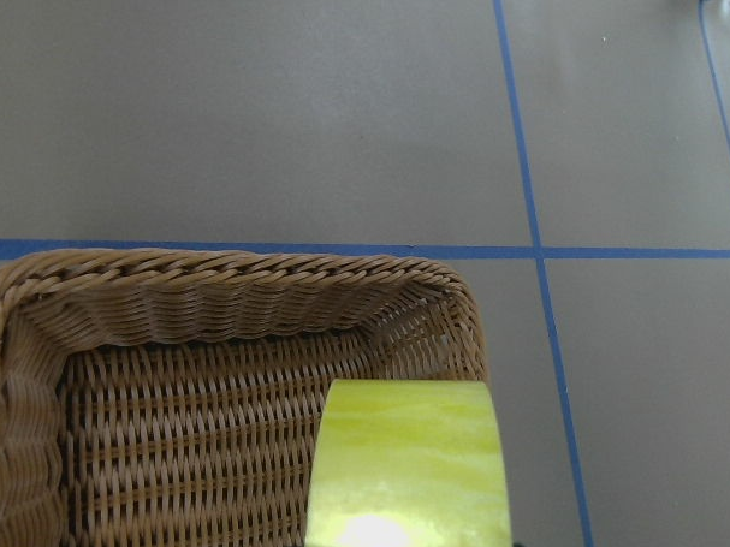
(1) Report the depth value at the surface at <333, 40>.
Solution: 15.4 in
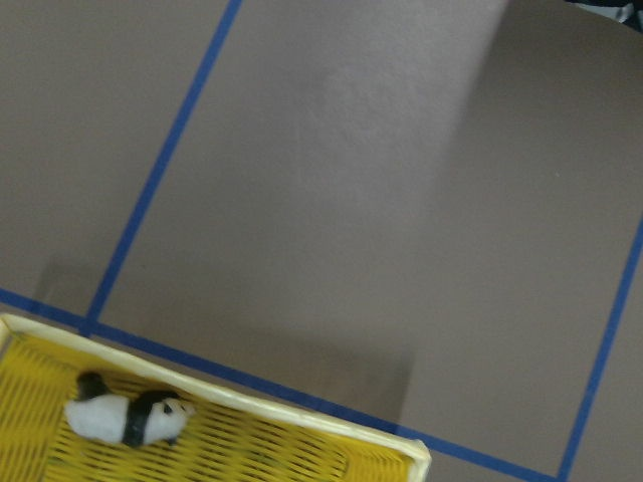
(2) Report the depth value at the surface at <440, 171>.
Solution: 15.3 in
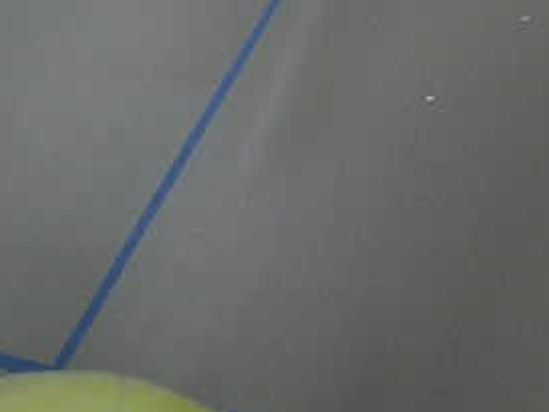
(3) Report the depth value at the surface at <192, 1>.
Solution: 29.6 in
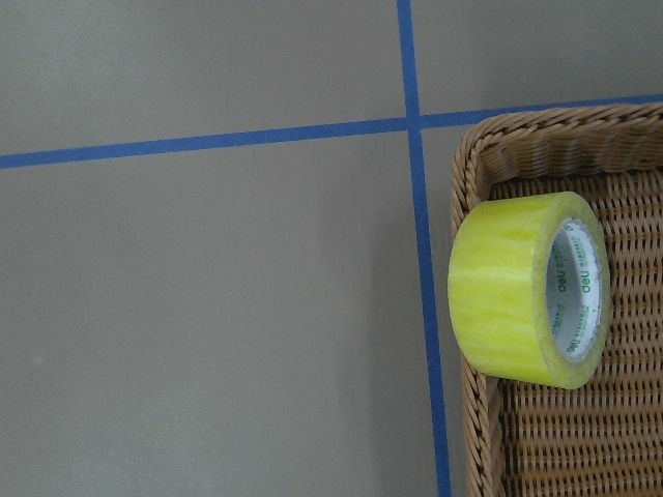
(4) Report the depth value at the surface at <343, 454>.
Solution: 14.3 in
